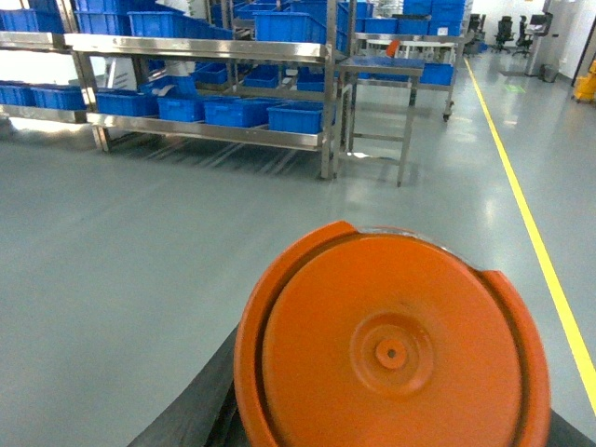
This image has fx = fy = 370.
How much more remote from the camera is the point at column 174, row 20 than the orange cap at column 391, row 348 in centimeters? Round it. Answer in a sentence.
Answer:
The point at column 174, row 20 is more remote from the camera than the orange cap at column 391, row 348 by 229 cm.
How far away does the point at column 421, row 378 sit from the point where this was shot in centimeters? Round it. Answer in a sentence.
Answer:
The camera's distance to the point at column 421, row 378 comes out to 7 cm.
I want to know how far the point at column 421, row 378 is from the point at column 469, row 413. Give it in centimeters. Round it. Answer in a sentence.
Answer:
The distance of the point at column 421, row 378 from the point at column 469, row 413 is about 1 cm.
